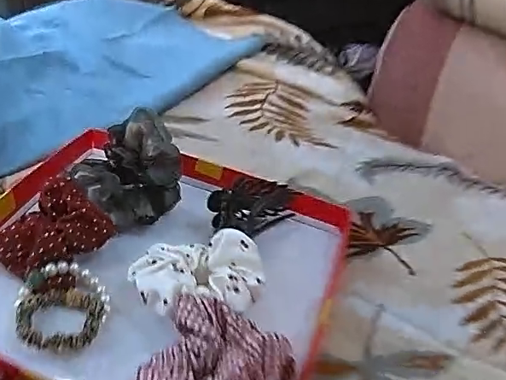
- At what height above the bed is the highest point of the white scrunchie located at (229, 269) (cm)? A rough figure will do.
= 5
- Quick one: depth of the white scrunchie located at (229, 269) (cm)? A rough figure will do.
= 35
